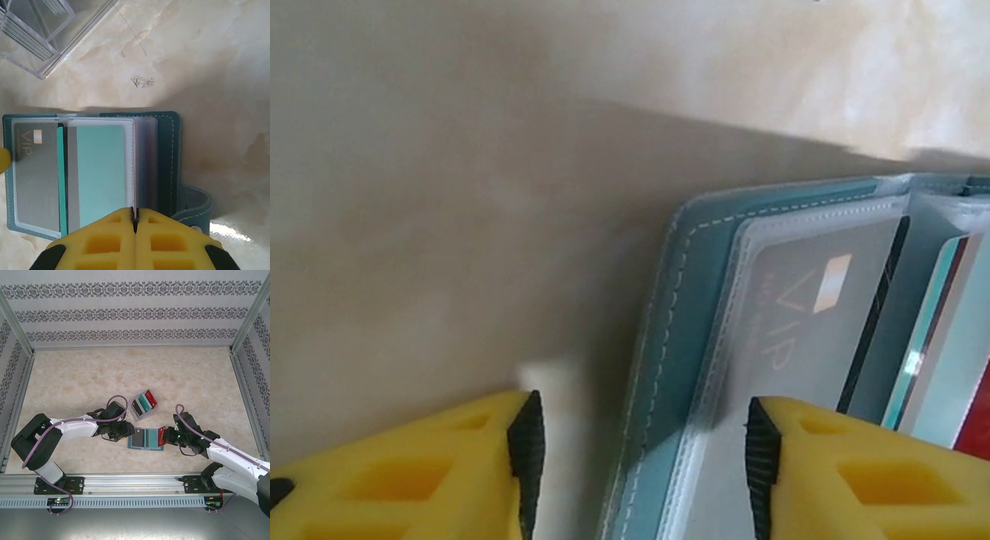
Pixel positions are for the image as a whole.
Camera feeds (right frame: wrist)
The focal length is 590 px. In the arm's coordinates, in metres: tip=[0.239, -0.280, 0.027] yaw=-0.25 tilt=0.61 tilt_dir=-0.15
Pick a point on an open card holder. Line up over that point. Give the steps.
Open card holder: pixel (674, 293)
Going straight down, the gripper lands at: (645, 423)
Gap right in the picture ≈ 0.001 m
Gap up in the picture ≈ 0.026 m
Picture right, in the arm's axes = (cos(yaw), sin(yaw)) = (cos(-0.25), sin(-0.25)) = (0.969, -0.247)
Picture up, in the arm's axes = (-sin(yaw), cos(yaw)) = (0.247, 0.969)
Move = gap right · picture right + gap up · picture up = 0.001 · (0.969, -0.247) + 0.026 · (0.247, 0.969) = (0.007, 0.025) m
Goal = tip + move = (0.239, -0.280) + (0.007, 0.025) = (0.246, -0.255) m
Length of the move = √(0.007² + 0.025²) = 0.026 m
Already lined up (within 0.02 m)? 0.026 ≥ 0.02, so no
